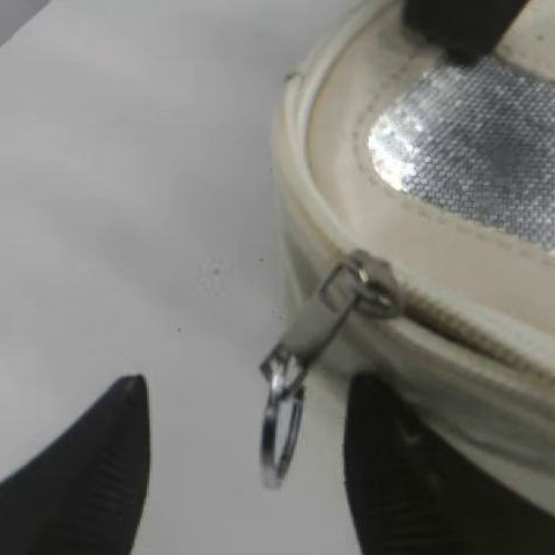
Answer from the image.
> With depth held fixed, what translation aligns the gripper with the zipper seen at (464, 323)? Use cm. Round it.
right by 3cm / up by 4cm
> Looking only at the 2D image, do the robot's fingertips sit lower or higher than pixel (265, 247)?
lower
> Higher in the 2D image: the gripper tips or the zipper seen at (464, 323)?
the zipper seen at (464, 323)
